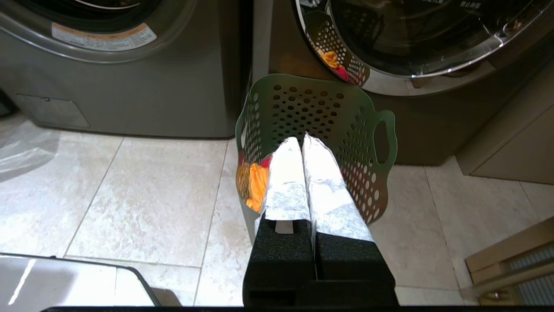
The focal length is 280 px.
The point at (358, 74) — depth in cm?

65.6 cm

Roughly how far is the point at (451, 17) from the point at (258, 115) in the actual scene in cm?

46.8 cm

Of the point at (451, 17) and the point at (471, 194), which one is farther from the camera?

the point at (471, 194)

distance from the point at (358, 74) to the point at (252, 57) in cm?

26.1 cm

Less than 40 cm between the lens and the point at (252, 57)? Answer yes or no.

no

I'd like the distance from the camera to the point at (537, 142). Measure in cm.

79.8 cm

What is the depth value of the point at (258, 115) in cm?

73.1 cm

Depth reading at the point at (428, 159) in cm?

91.8 cm

